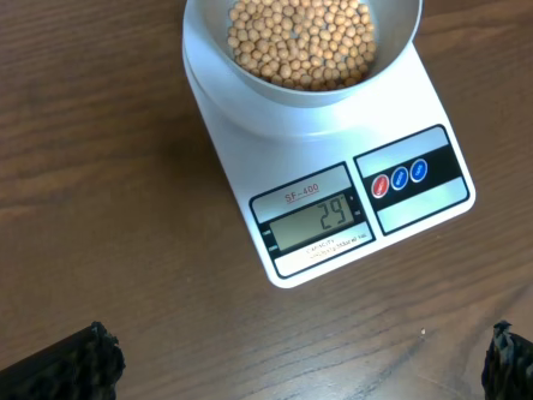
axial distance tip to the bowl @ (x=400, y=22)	175 millimetres
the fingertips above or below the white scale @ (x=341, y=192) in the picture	Below
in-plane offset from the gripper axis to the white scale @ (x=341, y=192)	Right 23 millimetres, then down 25 millimetres
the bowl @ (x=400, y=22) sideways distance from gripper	Right 54 millimetres
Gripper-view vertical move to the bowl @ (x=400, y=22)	Up
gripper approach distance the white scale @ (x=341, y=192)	163 millimetres
